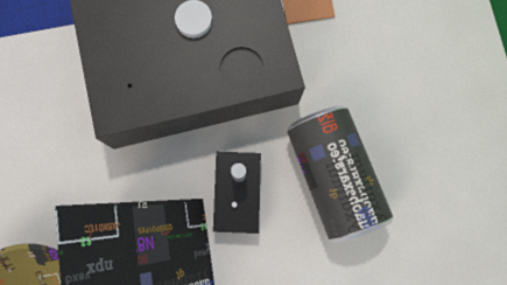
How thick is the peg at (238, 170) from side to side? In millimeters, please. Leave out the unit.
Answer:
14
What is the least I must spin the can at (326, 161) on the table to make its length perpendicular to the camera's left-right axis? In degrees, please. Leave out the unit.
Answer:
23
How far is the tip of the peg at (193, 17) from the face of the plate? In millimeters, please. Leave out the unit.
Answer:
9
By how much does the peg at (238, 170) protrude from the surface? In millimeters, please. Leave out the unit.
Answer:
43
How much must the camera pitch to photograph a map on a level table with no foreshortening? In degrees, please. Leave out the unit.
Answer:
9
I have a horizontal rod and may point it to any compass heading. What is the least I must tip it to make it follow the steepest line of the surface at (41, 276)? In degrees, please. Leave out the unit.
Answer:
44
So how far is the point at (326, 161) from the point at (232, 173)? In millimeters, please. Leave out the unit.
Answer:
90
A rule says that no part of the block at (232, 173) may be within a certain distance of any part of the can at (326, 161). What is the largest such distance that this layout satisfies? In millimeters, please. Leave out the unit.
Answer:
32
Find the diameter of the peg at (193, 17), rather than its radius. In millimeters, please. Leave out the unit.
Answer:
36
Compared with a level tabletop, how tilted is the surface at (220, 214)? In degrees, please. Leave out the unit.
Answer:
0
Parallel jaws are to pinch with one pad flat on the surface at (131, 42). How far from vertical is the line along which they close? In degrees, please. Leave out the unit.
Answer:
0
